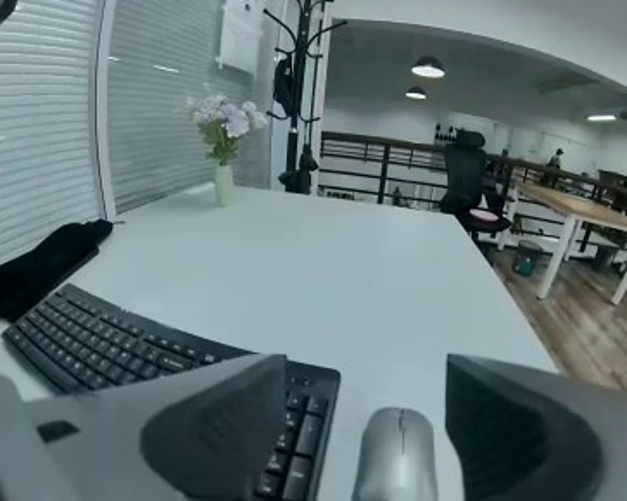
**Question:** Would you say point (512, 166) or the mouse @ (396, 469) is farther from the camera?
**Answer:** Point (512, 166)

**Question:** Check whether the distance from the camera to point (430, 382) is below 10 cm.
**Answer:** No

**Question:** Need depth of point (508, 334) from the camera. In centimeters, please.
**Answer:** 31.7 cm

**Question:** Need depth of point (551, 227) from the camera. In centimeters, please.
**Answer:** 241.8 cm

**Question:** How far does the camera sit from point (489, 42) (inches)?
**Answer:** 66.0 in

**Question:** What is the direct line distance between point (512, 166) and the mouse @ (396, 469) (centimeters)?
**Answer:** 287.0 cm

